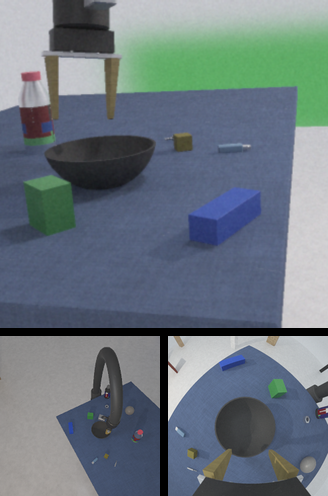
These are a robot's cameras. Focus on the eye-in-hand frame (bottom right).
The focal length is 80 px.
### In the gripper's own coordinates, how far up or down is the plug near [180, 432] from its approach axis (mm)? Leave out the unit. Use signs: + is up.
15

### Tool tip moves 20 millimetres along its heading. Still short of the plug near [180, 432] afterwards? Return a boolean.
True

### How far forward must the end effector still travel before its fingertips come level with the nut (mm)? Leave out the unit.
96

